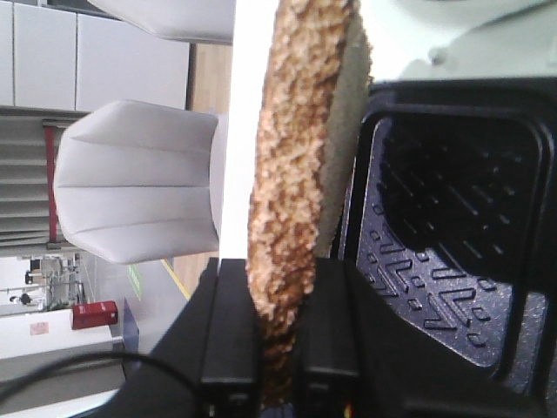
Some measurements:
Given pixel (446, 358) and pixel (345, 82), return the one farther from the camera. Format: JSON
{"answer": "pixel (345, 82)"}
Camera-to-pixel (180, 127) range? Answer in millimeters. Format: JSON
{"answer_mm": 1320}
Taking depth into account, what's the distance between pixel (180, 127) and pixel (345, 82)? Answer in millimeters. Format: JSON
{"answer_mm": 1268}
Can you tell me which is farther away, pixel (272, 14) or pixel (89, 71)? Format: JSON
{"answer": "pixel (89, 71)"}
